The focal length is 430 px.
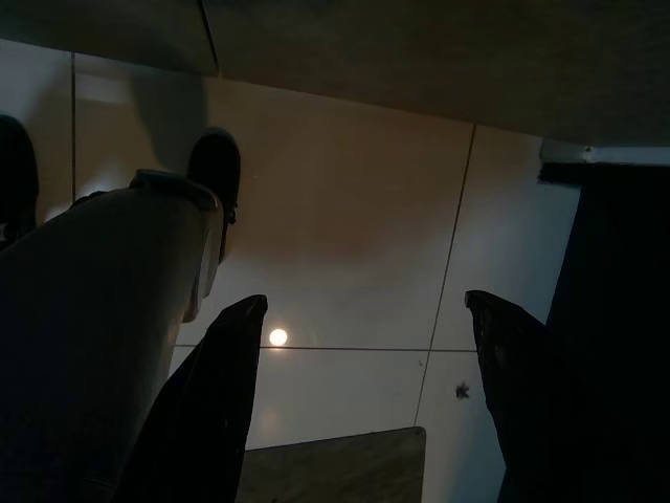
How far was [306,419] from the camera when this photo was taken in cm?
69.9

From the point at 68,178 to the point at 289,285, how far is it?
1.053 feet

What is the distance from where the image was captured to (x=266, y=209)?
59.0 centimetres

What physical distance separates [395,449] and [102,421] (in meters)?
0.747

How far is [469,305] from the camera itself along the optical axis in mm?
115

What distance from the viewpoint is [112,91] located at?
518mm

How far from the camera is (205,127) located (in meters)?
0.547

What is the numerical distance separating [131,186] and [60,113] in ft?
1.136

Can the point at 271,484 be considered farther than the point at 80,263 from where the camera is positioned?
Yes

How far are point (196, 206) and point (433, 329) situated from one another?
0.548 meters

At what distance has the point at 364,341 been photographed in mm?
692

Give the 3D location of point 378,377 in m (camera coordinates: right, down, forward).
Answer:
(0.072, 0.225, 0.713)

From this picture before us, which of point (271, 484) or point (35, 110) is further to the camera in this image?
point (271, 484)

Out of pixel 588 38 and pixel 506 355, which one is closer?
pixel 506 355

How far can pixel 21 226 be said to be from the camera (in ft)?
1.690

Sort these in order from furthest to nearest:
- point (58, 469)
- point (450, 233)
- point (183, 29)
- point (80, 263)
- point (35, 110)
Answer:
point (450, 233), point (35, 110), point (183, 29), point (80, 263), point (58, 469)

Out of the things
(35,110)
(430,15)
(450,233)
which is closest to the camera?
(430,15)

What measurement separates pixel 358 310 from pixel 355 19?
483 millimetres

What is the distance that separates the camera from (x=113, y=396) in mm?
101

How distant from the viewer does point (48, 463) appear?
84 millimetres

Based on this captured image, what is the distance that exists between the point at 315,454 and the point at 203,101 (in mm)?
583

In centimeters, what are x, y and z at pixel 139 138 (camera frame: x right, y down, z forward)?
(-24.9, -13.4, 53.5)

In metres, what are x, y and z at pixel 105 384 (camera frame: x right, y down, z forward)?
(-0.056, 0.034, 0.101)
